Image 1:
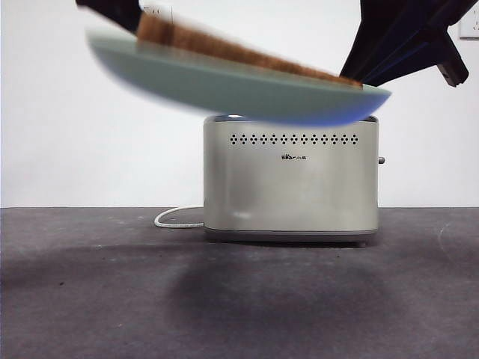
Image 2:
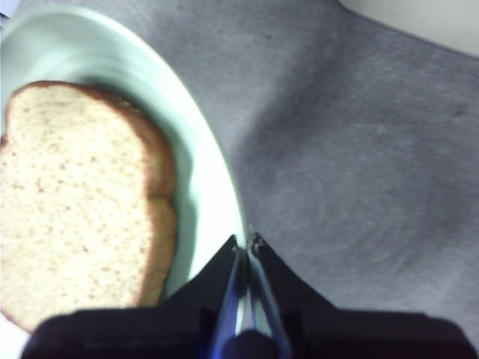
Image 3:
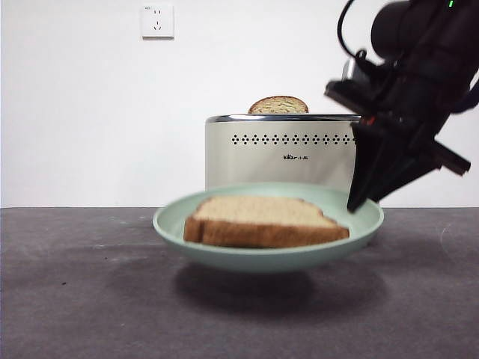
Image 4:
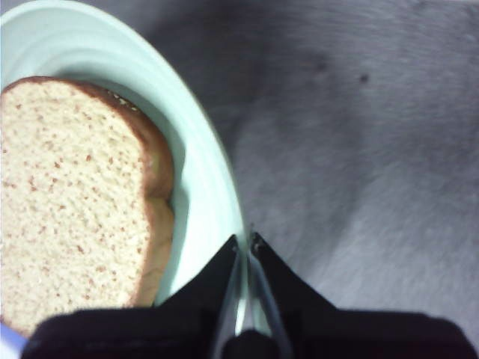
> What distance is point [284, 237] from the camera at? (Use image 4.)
19.7 cm
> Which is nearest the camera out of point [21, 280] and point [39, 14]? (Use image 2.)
Point [39, 14]
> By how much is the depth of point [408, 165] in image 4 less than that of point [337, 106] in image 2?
12.7 cm
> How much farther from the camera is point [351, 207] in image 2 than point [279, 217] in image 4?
7.8 cm
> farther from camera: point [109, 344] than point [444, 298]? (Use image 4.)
No
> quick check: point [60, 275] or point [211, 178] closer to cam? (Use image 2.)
Point [211, 178]
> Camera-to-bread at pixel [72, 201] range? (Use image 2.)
17.2 cm
